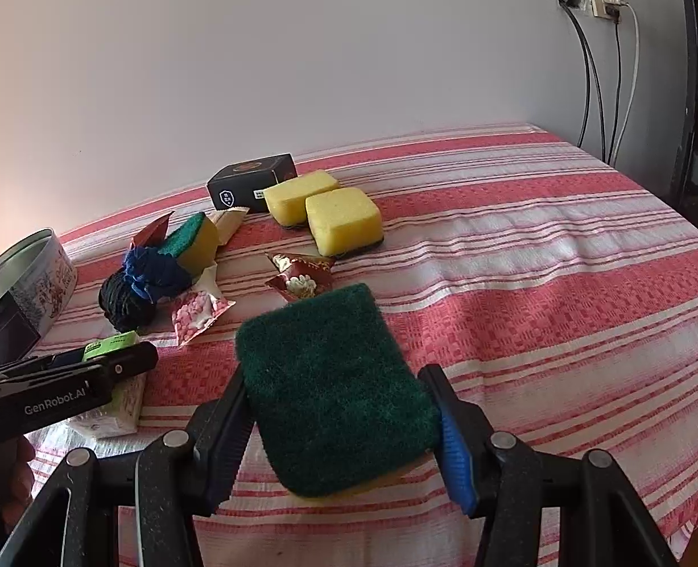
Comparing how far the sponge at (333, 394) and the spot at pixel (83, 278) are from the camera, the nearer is the sponge at (333, 394).
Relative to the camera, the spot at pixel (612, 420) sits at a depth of 13.0 cm.
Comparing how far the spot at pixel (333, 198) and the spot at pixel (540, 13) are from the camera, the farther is the spot at pixel (540, 13).
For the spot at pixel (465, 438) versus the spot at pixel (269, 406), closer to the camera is the spot at pixel (465, 438).
